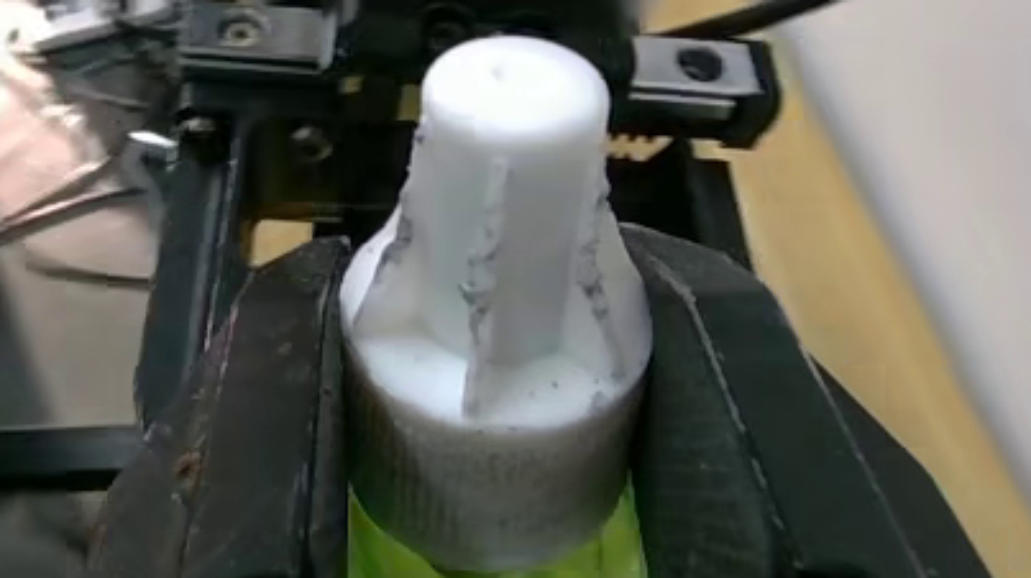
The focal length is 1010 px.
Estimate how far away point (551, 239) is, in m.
0.070
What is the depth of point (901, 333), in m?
0.388
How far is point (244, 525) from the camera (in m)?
0.061
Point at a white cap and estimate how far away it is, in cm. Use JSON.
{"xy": [492, 303], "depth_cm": 7.1}
